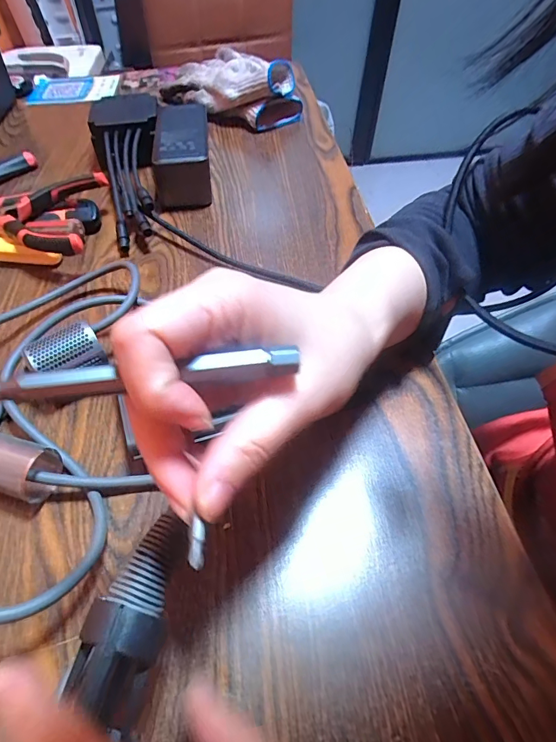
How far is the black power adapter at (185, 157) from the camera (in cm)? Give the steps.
Endpoints: (177, 105), (183, 210)
Physical size ~ 11.0 cm
Apparent size = sqrt((183 - 177)**2 + (210 - 105)**2) = 105 px
Focal length ~ 420 px
Distance = focal length * physical size / apparent size = 420 * 11.0 / 105 = 44.0 cm
